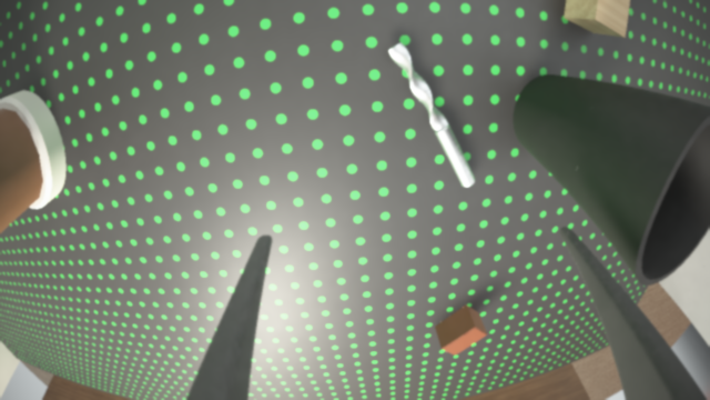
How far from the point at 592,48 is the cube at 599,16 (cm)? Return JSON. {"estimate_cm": 4.0}
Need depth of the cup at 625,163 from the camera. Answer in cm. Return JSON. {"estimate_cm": 7.4}
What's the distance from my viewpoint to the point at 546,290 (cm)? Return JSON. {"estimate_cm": 24.0}
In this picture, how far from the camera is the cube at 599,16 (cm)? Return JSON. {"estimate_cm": 10.4}
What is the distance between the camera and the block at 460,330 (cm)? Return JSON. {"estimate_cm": 22.2}
